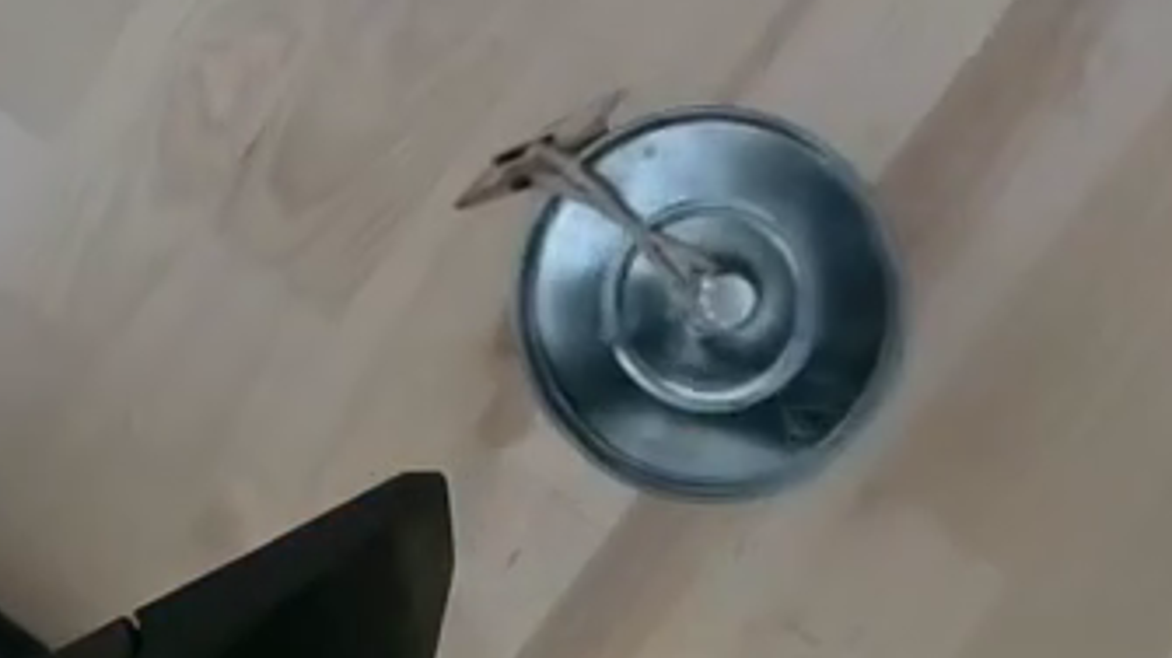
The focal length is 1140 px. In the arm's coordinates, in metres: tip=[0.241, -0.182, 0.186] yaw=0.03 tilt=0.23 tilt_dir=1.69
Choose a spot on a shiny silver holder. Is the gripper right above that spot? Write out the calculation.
Shiny silver holder: pixel (708, 274)
Where the gripper would land: (796, 336)
Gap right in the picture ≈ -0.017 m
Gap up in the picture ≈ 0.012 m
Picture right, in the arm's axes = (cos(yaw), sin(yaw)) = (cos(0.03), sin(0.03)) = (1.000, 0.030)
Picture up, in the arm's axes = (-sin(yaw), cos(yaw)) = (-0.030, 1.000)
Move = gap right * picture right + gap up * picture up = -0.017 * (1.000, 0.030) + 0.012 * (-0.030, 1.000) = (-0.017, 0.011) m
Goal = tip + move = (0.241, -0.182) + (-0.017, 0.011) = (0.224, -0.171) m
Length of the move = sqrt((-0.017)^2 + 0.011^2) = 0.02025 m
Lined up (within 0.02 m)? 0.02025 >= 0.02, so no
